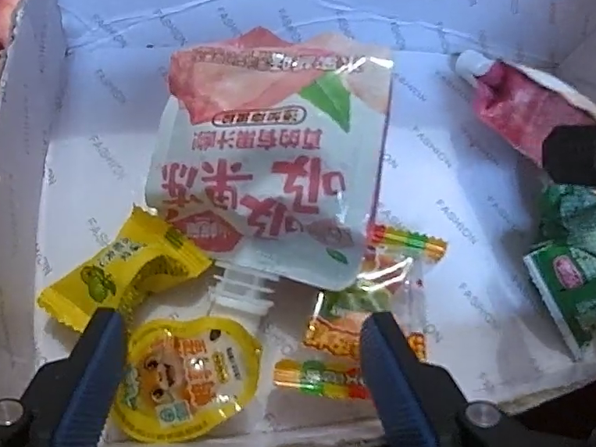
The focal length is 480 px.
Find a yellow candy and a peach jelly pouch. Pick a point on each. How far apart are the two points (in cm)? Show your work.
Yellow candy: pixel (120, 278), depth ~ 13.5 cm
Peach jelly pouch: pixel (268, 162), depth ~ 13.2 cm
Offset in the image plane ~ 5.4 cm
Depth offset = 13.5 - 13.2 = 0.3 cm
Straight-line distance = sqrt(offset in the image plane**2 + depth offset**2) = sqrt(5.4**2 + 0.3**2) = 5.4 cm
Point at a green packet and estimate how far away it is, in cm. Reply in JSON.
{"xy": [572, 278], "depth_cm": 14.0}
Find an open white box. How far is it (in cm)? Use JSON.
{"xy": [73, 69], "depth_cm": 19.4}
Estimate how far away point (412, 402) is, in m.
0.081
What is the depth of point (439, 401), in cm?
7.9
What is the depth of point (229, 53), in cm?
14.5
